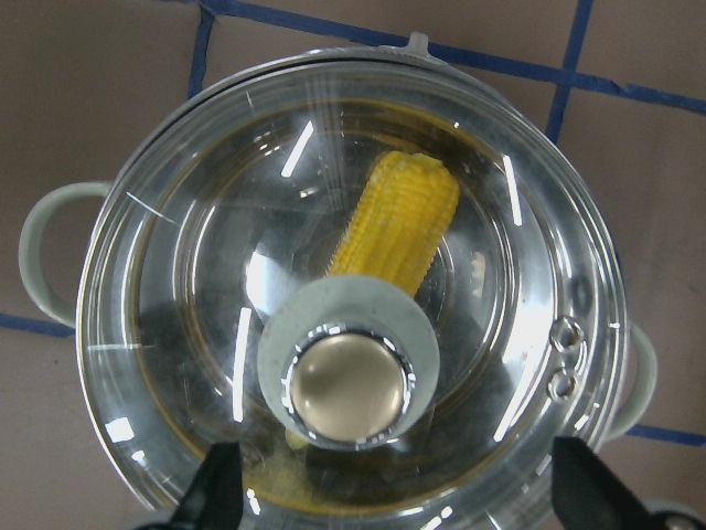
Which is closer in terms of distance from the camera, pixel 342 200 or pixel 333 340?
pixel 333 340

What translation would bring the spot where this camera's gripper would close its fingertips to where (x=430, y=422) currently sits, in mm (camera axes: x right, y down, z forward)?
(33, 40, 158)

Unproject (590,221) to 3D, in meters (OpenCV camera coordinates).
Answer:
(0.102, -0.018, 0.225)

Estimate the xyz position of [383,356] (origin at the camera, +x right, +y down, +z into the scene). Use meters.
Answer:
(0.008, 0.032, 0.171)

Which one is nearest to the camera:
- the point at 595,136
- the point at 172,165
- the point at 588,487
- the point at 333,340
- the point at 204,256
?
the point at 588,487

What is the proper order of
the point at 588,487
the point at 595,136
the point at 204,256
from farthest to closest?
the point at 595,136 → the point at 204,256 → the point at 588,487

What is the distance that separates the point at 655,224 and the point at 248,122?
0.293 meters

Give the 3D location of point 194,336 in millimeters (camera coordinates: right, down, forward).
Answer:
(-97, 44, 299)

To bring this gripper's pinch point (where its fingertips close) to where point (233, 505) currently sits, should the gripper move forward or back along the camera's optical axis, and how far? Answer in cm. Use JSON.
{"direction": "back", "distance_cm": 2.3}

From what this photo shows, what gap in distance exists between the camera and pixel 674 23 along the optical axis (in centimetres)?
33.8

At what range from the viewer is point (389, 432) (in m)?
0.177

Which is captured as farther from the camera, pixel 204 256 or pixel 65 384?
pixel 65 384

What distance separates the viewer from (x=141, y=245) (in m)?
0.238

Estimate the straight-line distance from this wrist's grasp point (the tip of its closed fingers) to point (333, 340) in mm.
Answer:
40

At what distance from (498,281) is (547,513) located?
132 mm

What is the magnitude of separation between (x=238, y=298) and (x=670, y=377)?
0.320 meters

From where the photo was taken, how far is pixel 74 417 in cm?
37.4

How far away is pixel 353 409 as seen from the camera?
0.173m

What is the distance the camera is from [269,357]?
0.193 meters

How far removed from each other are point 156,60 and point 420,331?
10.38 inches

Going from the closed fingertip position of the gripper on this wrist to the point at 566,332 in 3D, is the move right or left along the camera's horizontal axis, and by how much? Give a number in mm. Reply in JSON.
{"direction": "right", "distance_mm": 88}

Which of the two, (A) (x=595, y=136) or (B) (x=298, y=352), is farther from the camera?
(A) (x=595, y=136)

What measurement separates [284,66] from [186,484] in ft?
0.652

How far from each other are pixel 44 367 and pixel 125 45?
232mm

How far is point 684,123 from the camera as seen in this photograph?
13.72 inches

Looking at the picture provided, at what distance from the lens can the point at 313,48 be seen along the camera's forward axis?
1.103 ft

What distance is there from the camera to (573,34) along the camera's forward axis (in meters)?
0.338
